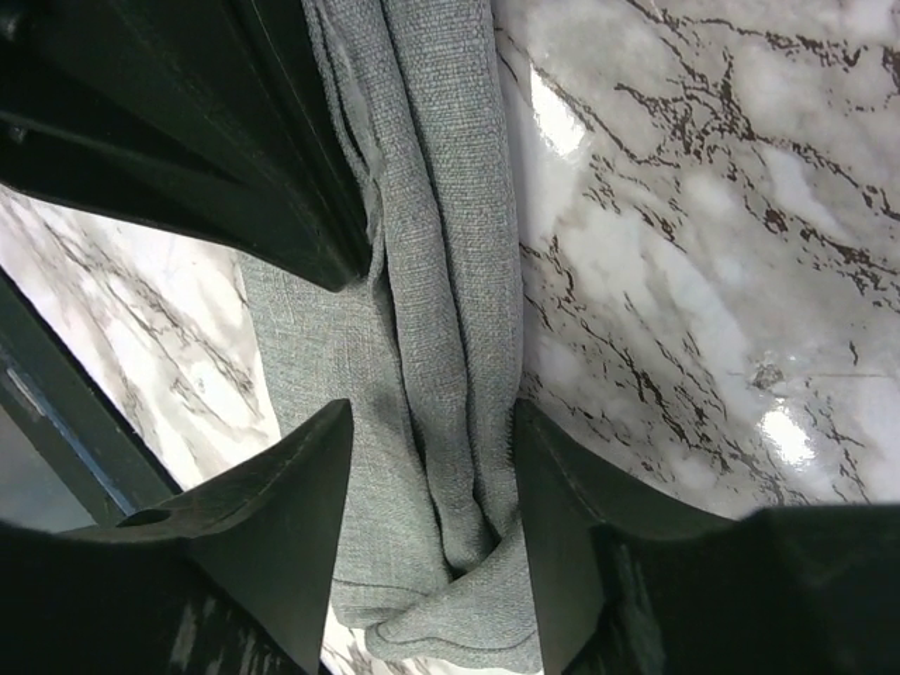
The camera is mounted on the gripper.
Is the cloth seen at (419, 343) within 2 inches of the gripper's line of approach?
yes
